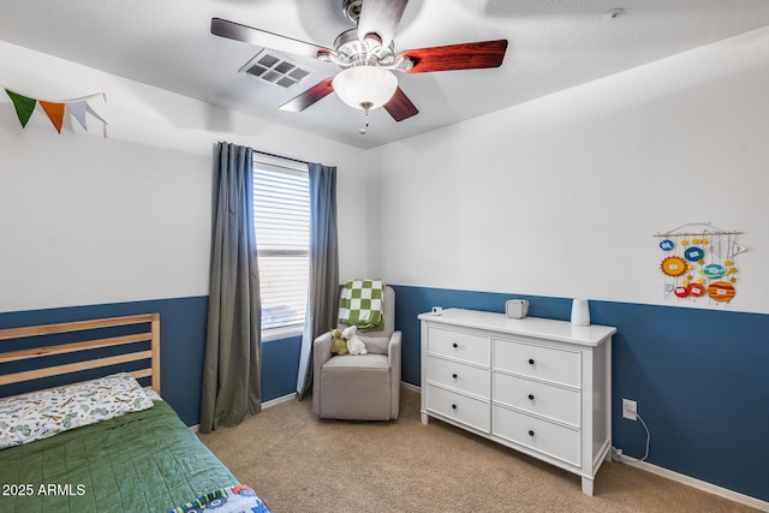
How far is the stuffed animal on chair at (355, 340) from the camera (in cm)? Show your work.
Opposite edges: (347, 327), (359, 355)
Physical size ≈ 26.8 cm
Size in pixels = sqrt((359 - 347)^2 + (355 - 327)^2) = 30 px
Focal length ≈ 340 px
Distance from the camera = focal length * physical size / size in pixels = 340 * 26.8 / 30 = 303.7 cm
